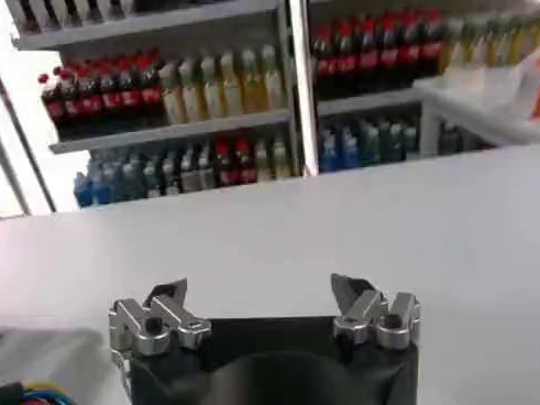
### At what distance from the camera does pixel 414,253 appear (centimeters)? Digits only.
39

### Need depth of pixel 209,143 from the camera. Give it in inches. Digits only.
60

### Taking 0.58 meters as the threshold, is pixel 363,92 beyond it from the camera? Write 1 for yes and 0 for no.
1

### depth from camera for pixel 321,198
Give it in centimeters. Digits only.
53

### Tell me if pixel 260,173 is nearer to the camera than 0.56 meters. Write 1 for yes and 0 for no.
0

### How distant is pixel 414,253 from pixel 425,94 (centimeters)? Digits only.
80

